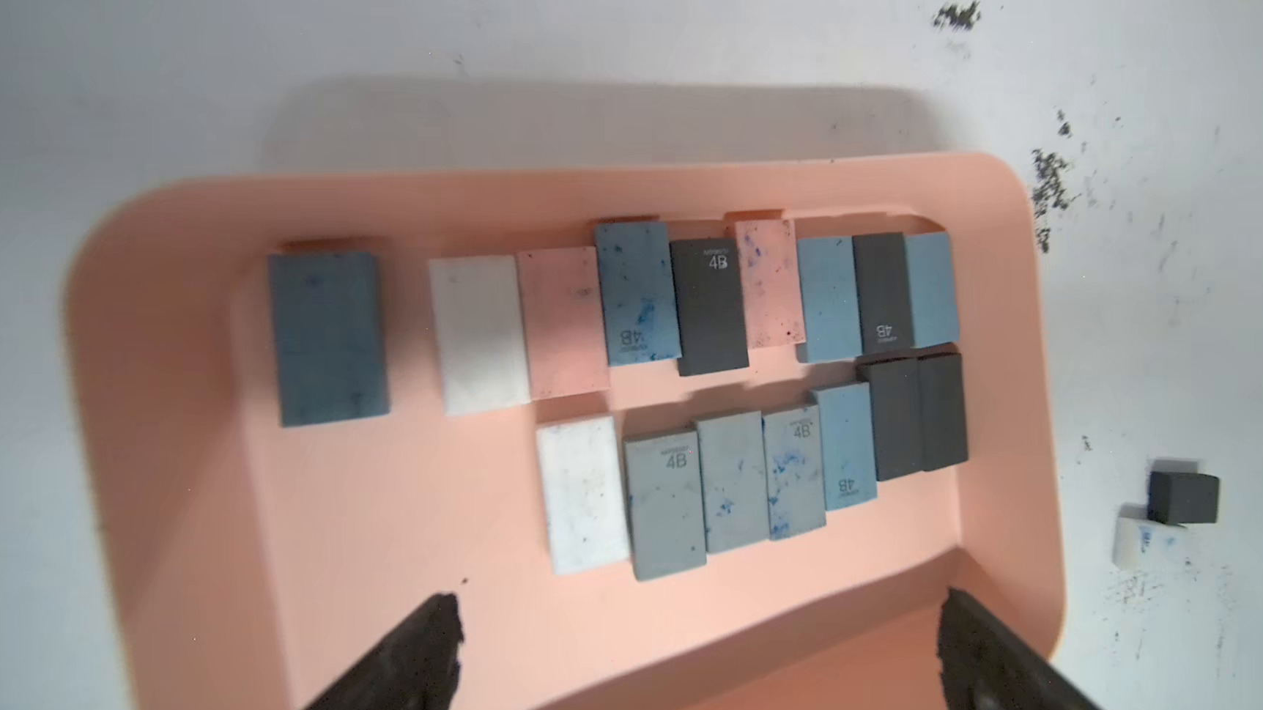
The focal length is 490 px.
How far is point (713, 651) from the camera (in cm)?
18.6
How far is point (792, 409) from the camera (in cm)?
18.5
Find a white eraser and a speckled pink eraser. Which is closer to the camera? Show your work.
White eraser: pixel (472, 283), depth ≈ 15.0 cm
Speckled pink eraser: pixel (765, 240), depth ≈ 18.2 cm
Depths: 15.0 < 18.2
Closer to the camera: white eraser
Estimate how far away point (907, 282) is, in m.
0.203
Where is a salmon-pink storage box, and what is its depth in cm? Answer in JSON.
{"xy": [754, 667], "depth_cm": 19.2}
